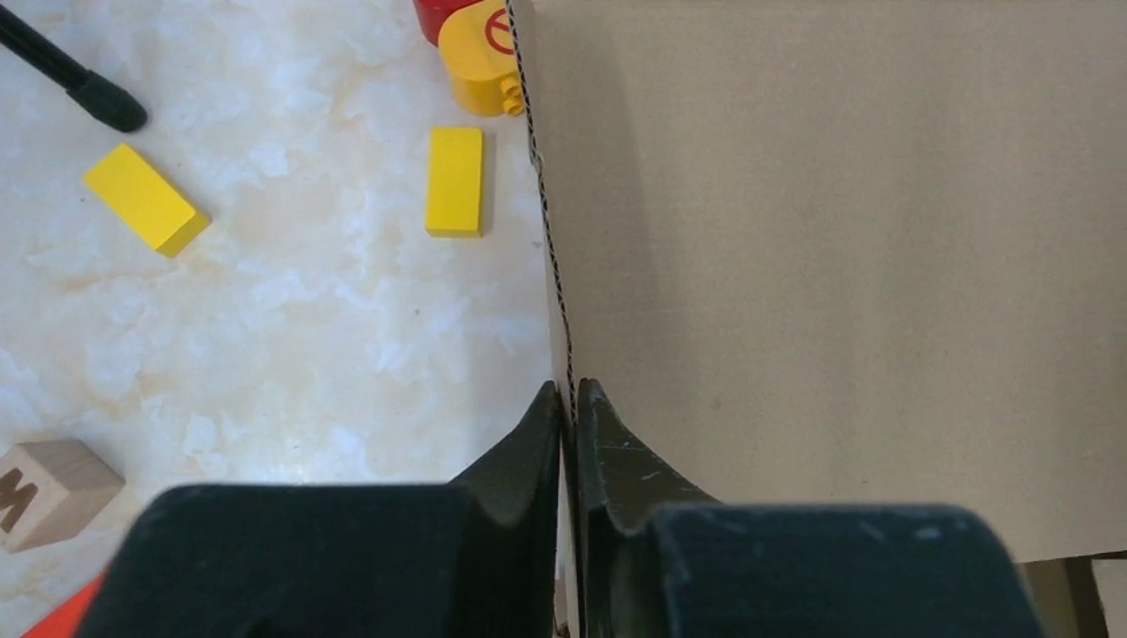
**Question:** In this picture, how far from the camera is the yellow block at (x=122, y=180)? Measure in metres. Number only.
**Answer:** 0.257

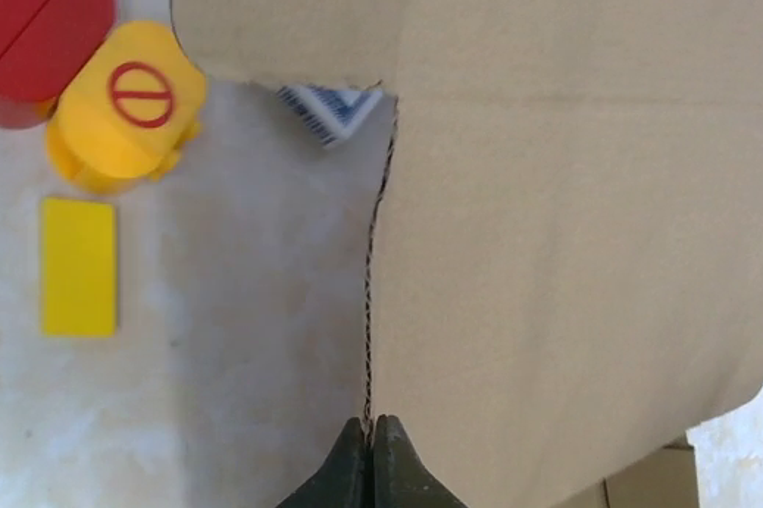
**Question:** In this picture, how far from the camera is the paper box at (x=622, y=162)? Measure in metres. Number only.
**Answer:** 0.226

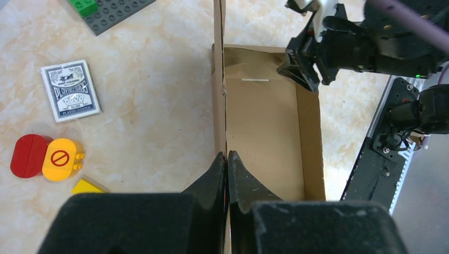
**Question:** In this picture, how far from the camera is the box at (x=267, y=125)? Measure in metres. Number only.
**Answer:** 0.455

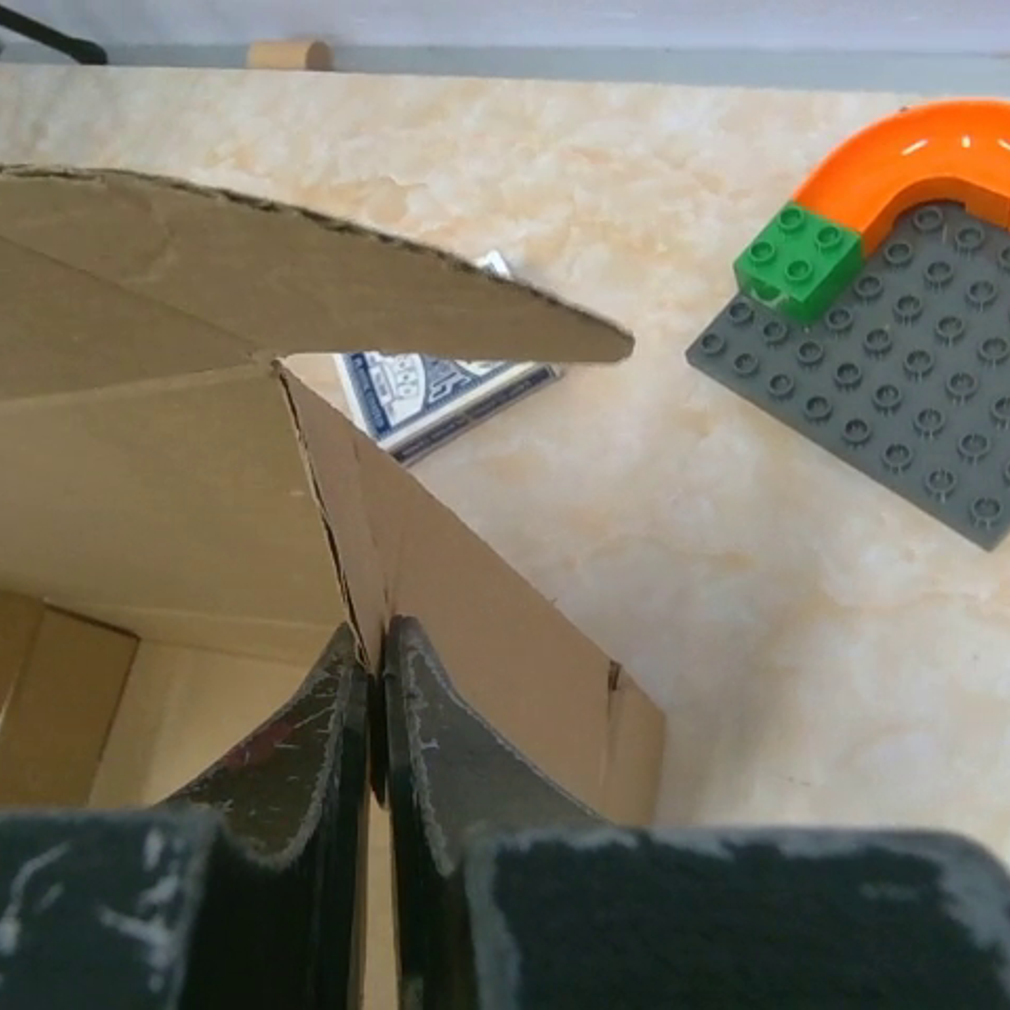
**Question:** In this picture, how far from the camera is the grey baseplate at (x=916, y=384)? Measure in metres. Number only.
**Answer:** 0.314

